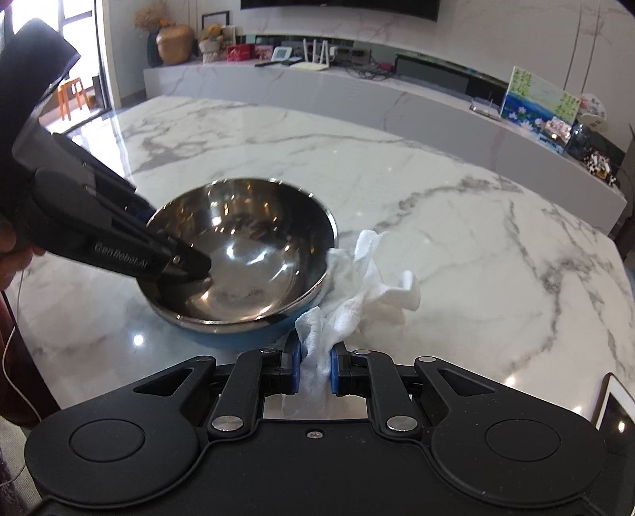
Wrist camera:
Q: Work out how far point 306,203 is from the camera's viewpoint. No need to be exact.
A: 19 centimeters
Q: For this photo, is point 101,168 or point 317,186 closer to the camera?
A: Point 101,168
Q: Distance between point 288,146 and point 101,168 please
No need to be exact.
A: 30 centimeters
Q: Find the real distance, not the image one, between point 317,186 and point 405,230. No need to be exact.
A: 12 centimeters
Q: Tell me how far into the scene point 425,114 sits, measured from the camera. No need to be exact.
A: 118 centimeters
